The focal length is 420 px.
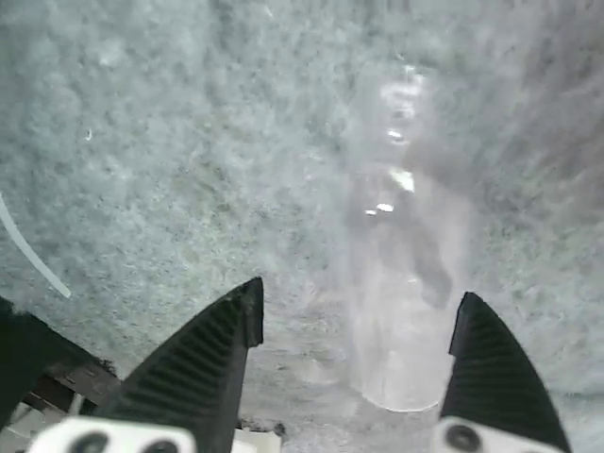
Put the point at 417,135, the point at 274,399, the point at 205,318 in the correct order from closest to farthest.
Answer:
the point at 205,318 → the point at 417,135 → the point at 274,399

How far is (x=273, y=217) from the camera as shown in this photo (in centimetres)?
15.9

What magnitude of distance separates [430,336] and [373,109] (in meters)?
0.11

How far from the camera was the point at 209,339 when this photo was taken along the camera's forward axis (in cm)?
10.4

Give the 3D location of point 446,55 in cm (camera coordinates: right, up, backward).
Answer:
(3.9, 4.9, -12.2)

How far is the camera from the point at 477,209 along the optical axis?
0.15 metres

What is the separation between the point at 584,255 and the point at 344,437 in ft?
0.52

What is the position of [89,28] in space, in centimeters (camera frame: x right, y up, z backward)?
(-6.5, 5.8, -12.5)

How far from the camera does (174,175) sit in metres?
0.15

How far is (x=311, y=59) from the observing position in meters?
0.13

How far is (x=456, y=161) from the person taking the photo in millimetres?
140

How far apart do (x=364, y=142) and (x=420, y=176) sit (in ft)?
0.07

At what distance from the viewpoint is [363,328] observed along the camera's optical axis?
0.19 m

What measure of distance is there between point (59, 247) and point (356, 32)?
0.14 meters

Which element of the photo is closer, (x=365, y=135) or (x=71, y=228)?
(x=365, y=135)

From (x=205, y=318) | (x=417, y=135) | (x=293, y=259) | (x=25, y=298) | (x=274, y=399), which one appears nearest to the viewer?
(x=205, y=318)

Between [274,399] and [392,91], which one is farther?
[274,399]

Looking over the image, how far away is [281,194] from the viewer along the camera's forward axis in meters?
0.15

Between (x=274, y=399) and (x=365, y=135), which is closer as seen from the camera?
(x=365, y=135)

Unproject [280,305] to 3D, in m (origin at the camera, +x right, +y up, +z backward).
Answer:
(-0.013, -0.034, -0.185)

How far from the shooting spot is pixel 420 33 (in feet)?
0.39

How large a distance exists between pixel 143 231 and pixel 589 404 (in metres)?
0.22

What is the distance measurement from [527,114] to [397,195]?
0.152 feet
